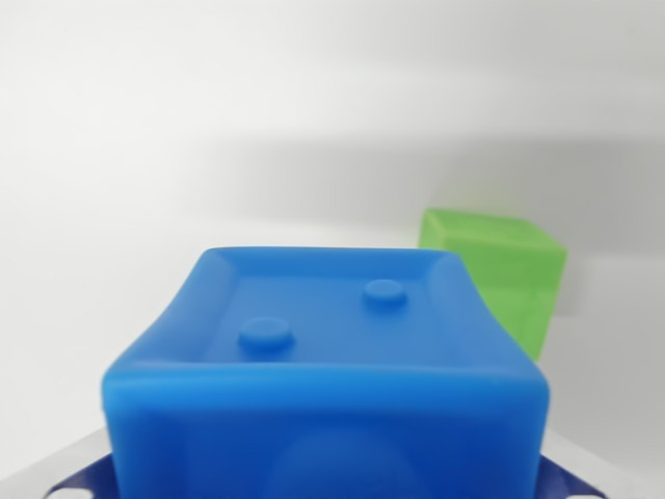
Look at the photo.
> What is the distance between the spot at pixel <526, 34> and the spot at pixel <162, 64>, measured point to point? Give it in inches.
6.7 in
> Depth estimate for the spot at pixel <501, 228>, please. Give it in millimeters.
248 mm
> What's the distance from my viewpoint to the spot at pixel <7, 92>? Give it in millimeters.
255 mm
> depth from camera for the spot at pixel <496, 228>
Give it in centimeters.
24.7 cm
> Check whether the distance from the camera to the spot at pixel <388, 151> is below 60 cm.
Yes
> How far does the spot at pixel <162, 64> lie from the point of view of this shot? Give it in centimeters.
25.1 cm
